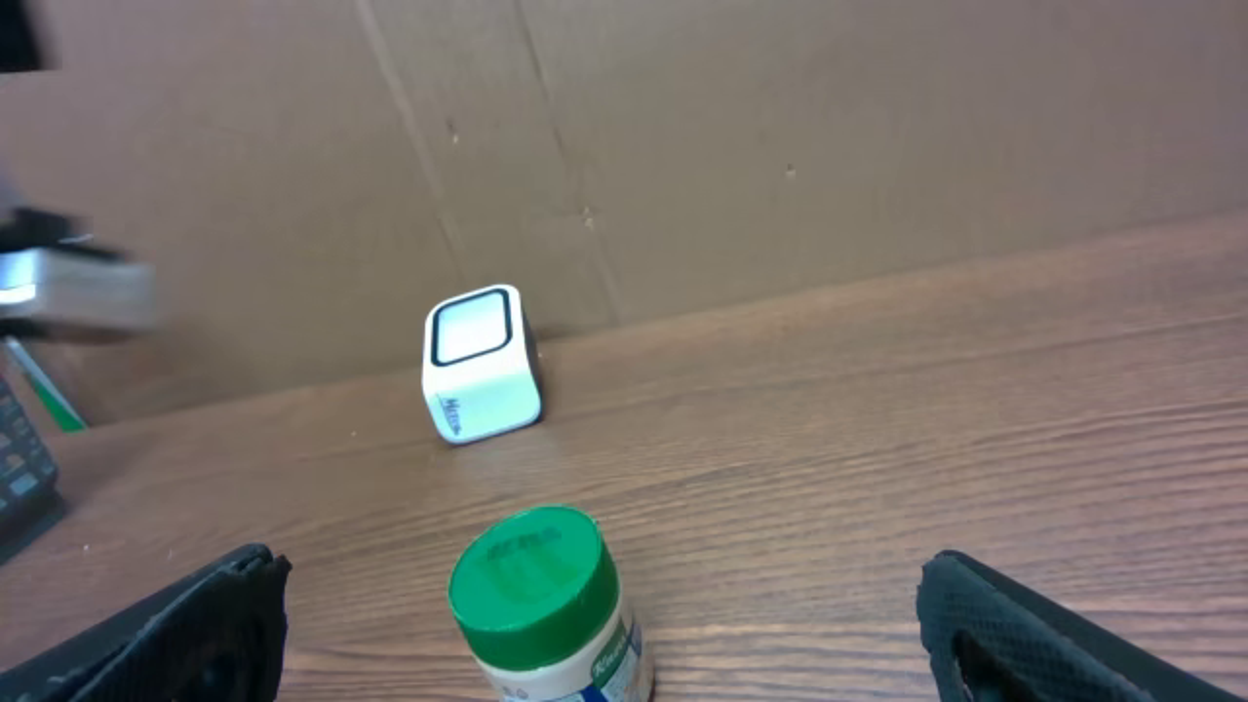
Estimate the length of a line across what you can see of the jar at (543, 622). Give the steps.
Actual size ≈ 6.0 cm
Edge pixels: (473, 652), (621, 590)
Apparent size = √((621 − 473)² + (652 − 590)²) = 160 px
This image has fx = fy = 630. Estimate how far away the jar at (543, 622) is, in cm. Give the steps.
Depth = focal length × actual size ÷ apparent size = 630 × 6.0 ÷ 160 = 23.6 cm
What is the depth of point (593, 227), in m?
0.619
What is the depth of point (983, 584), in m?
0.080
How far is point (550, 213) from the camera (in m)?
0.620
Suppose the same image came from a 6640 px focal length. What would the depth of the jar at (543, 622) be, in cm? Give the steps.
Depth = focal length × actual size ÷ apparent size = 6640 × 6.0 ÷ 160 = 249.0 cm
